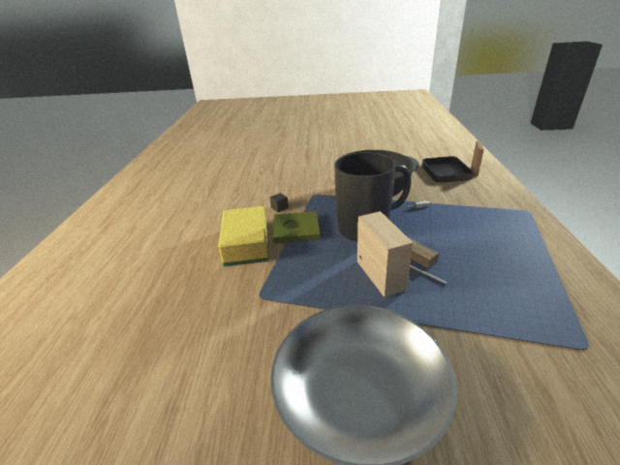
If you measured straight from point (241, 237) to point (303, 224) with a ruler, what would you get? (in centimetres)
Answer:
10.8 cm
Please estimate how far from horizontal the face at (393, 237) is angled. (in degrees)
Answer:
0°
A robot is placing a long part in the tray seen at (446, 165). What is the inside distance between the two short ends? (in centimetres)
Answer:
8.4 cm
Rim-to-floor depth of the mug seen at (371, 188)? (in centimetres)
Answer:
10.2 cm
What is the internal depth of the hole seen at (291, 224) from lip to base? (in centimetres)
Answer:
0.5 cm
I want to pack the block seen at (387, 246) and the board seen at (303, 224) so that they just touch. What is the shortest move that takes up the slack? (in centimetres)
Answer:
7.3 cm
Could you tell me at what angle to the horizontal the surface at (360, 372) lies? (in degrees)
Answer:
0°
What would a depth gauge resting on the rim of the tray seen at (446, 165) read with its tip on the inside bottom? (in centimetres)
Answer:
1.2 cm
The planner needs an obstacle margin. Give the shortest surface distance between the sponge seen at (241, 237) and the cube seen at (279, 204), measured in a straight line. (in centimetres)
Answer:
4.1 cm
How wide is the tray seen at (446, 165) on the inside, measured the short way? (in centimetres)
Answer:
6.9 cm
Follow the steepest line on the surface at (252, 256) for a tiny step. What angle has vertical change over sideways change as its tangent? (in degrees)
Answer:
89°
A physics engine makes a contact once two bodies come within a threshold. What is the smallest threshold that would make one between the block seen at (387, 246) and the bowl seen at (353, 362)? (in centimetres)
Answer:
4.6 cm
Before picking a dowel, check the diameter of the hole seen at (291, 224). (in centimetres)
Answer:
2.6 cm
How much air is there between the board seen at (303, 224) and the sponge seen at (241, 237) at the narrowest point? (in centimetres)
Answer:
0.9 cm
